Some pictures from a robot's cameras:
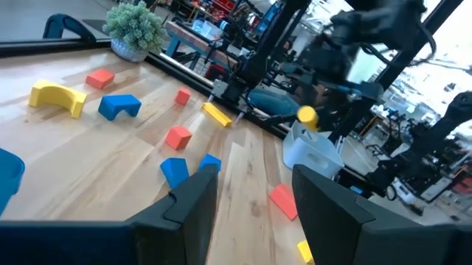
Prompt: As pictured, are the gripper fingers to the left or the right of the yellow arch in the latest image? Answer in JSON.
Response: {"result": "right"}

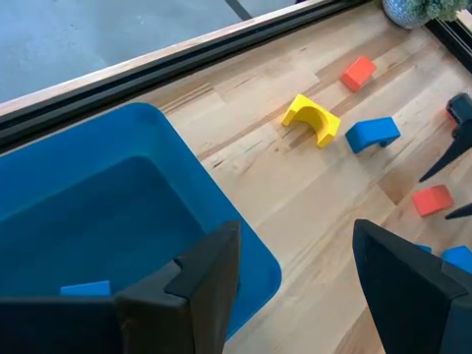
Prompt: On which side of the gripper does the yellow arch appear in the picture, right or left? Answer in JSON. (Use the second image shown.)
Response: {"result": "right"}

